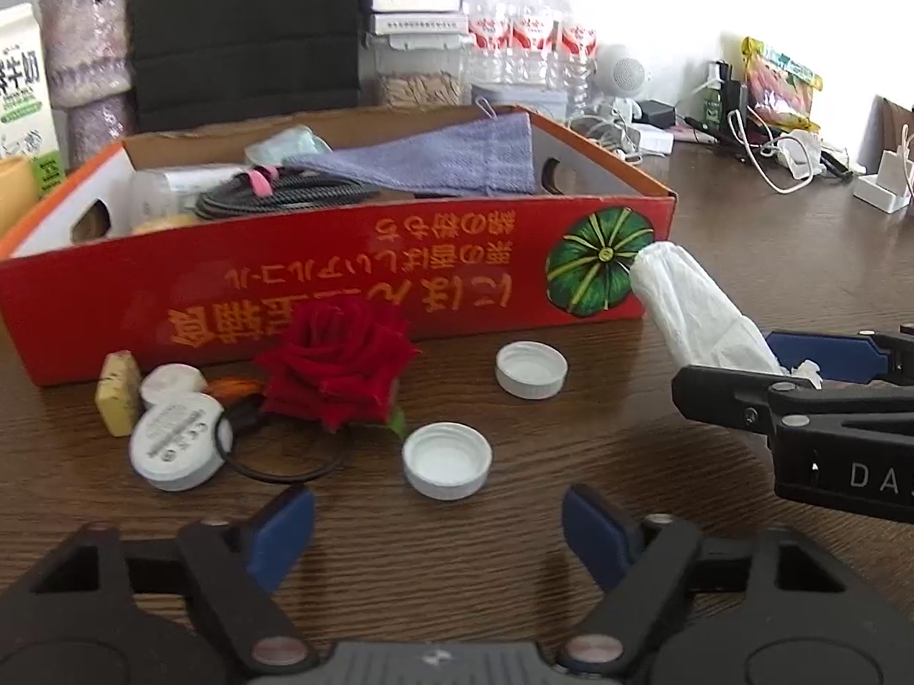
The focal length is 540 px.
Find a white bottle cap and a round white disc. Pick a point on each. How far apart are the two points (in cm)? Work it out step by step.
White bottle cap: at (446, 461), depth ~ 18.3 cm
Round white disc: at (178, 443), depth ~ 17.7 cm
Difference in the image plane ~ 9.7 cm
Depth difference = 18.3 - 17.7 = 0.6 cm
Distance = sqrt(difference in the image plane**2 + depth difference**2) = sqrt(9.7**2 + 0.6**2) = 9.7 cm
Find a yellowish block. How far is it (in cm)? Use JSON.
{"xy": [119, 392], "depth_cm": 18.7}
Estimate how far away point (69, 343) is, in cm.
20.3
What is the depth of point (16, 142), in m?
0.411
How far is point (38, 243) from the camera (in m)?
0.214
